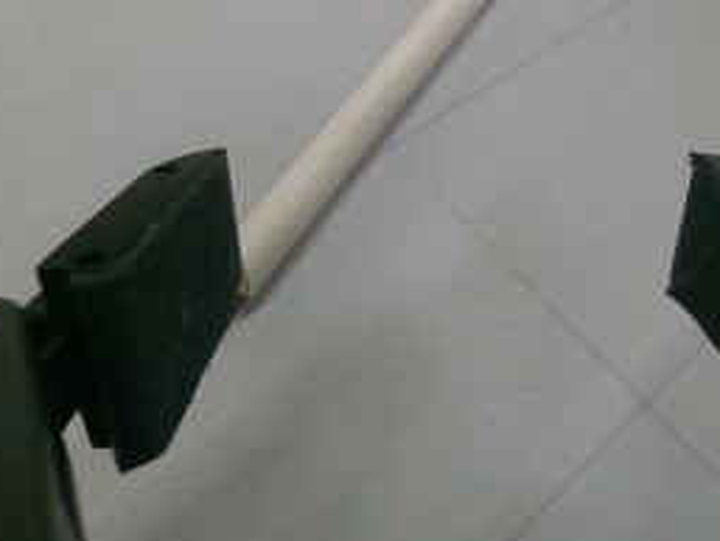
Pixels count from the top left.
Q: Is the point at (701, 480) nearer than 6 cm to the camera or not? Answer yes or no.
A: no
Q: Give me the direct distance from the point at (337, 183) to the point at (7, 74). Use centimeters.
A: The point at (337, 183) and the point at (7, 74) sit about 10.2 cm from each other.
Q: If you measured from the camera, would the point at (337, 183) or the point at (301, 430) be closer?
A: Weighing the point at (337, 183) against the point at (301, 430) for camera distance, the nearer is the point at (301, 430).
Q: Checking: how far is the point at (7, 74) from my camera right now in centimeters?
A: The estimated depth of the point at (7, 74) from the camera is 17.7 cm.
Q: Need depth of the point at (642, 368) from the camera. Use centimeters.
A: The point at (642, 368) appears at a camera distance of 13.4 cm.
